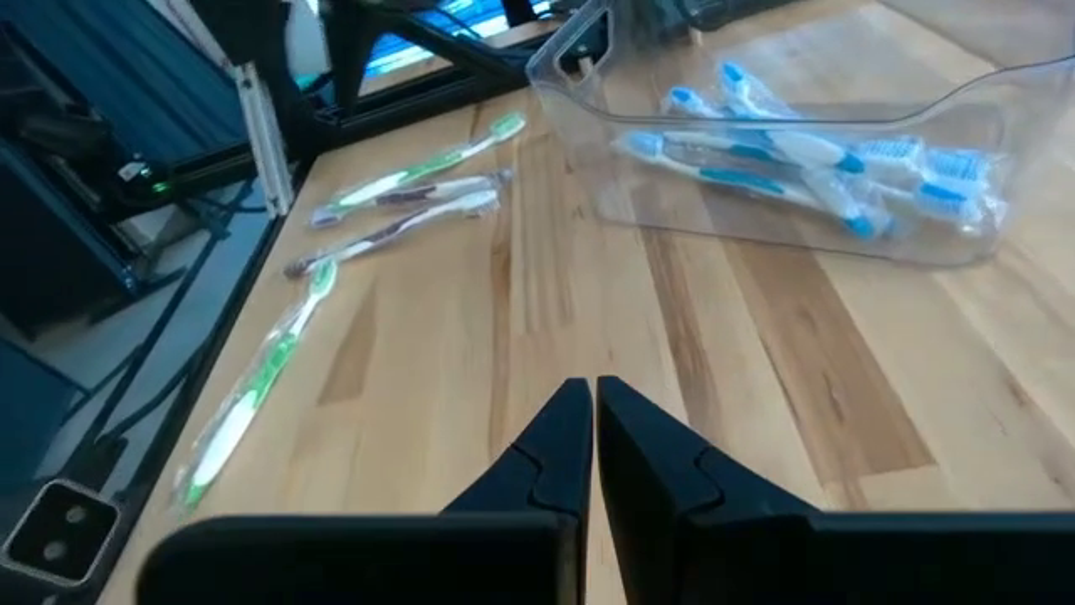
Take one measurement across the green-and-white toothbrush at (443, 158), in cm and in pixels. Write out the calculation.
True size ≈ 21.4 cm
Endpoints: (309, 224), (525, 118)
Size in pixels = √((525 - 309)² + (224 - 118)²) = 241 px
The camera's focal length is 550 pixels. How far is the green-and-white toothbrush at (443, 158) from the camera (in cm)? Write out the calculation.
Distance = focal length · true size / size in pixels = 550 · 21.4 / 241 = 48.8 cm
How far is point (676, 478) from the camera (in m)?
0.064
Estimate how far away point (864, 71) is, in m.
0.393
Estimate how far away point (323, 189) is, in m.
0.529
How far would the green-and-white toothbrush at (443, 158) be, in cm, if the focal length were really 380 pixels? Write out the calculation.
Distance = focal length · true size / size in pixels = 380 · 21.4 / 241 = 33.7 cm
